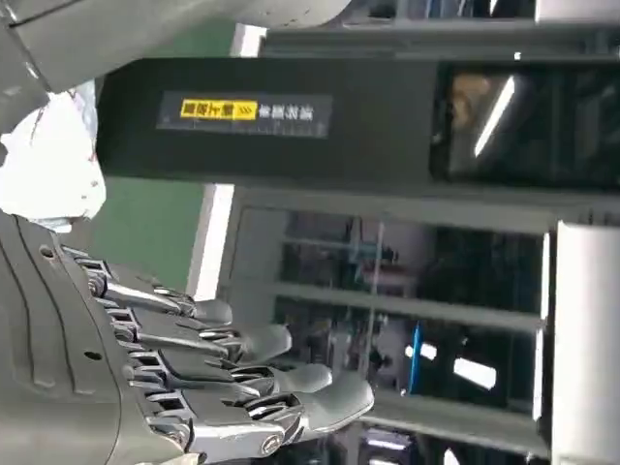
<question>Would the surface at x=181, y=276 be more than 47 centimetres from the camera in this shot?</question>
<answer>yep</answer>
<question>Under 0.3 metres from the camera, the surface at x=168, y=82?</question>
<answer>nope</answer>
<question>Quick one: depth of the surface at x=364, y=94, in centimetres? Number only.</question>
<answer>46.6</answer>
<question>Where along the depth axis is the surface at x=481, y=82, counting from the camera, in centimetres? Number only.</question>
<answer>45.1</answer>
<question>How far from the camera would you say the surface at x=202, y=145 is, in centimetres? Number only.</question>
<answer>47.9</answer>
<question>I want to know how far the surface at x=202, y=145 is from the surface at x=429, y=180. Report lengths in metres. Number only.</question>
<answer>0.253</answer>
